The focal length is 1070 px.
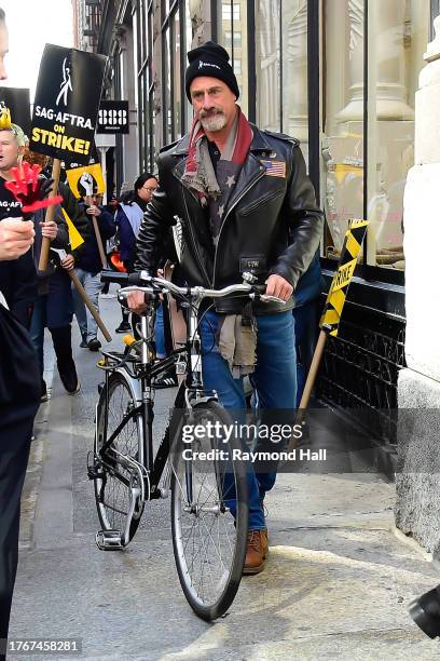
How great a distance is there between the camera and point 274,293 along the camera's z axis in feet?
14.1

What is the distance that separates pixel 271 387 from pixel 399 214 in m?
1.90

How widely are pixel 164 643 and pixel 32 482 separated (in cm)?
273

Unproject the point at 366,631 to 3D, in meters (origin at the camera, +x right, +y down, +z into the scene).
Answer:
(0.53, 1.09, 3.90)

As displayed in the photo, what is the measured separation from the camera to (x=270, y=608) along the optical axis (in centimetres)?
416

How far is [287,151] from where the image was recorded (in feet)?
15.5

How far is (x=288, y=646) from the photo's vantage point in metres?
3.80

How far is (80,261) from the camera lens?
484 inches

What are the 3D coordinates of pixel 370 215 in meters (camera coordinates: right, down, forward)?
(0.93, -0.71, 6.63)

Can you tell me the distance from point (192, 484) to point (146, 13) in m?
17.8

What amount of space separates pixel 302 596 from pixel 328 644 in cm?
48

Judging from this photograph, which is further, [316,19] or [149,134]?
[149,134]

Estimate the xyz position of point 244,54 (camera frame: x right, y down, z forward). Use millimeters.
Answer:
(225, -2556, 9938)

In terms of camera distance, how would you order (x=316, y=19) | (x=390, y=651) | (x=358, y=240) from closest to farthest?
1. (x=390, y=651)
2. (x=358, y=240)
3. (x=316, y=19)

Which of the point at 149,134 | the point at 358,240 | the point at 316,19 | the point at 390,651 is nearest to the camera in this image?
the point at 390,651

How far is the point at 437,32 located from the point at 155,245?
62.3 inches

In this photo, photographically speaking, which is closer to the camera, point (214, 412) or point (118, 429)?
point (214, 412)

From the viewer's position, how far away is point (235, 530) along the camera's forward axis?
395 cm

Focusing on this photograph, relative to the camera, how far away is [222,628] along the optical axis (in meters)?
4.00

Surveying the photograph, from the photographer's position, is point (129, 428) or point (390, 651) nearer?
point (390, 651)

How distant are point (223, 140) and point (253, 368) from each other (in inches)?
39.8

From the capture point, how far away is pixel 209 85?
457 centimetres

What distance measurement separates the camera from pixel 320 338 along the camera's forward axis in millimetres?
6305
